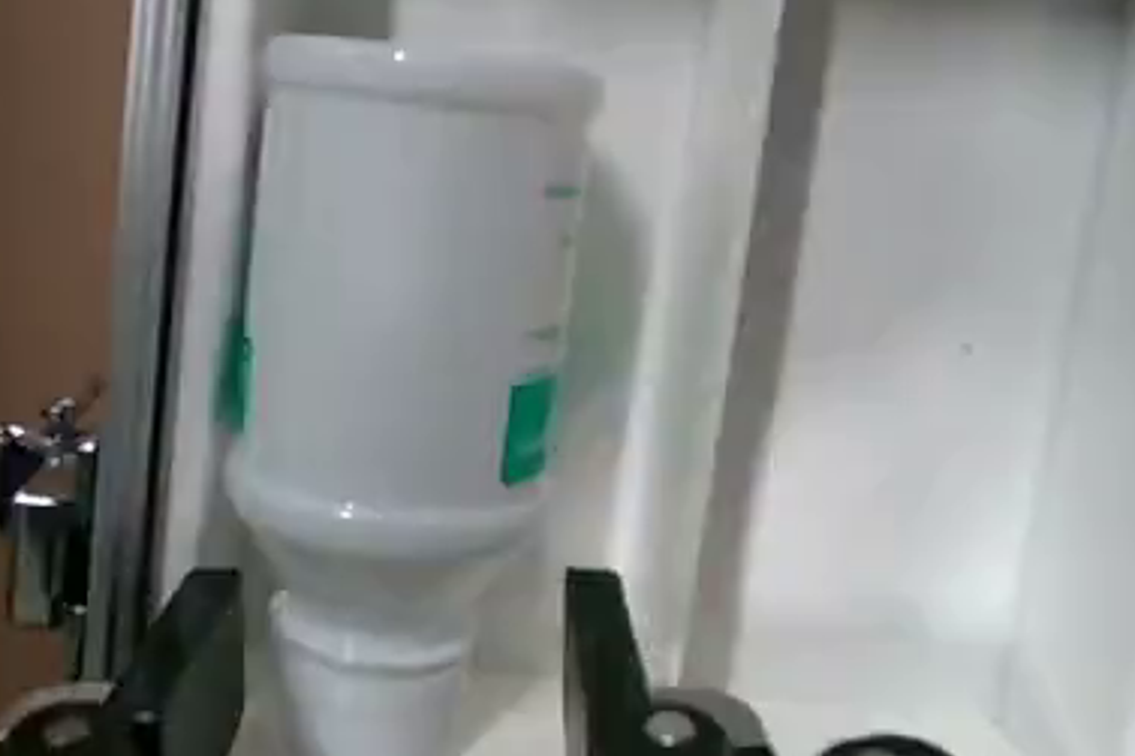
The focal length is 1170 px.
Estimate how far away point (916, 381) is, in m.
0.189
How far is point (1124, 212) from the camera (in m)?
0.177
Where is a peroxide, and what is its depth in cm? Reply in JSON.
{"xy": [398, 338], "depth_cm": 14.3}
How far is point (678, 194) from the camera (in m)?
0.182
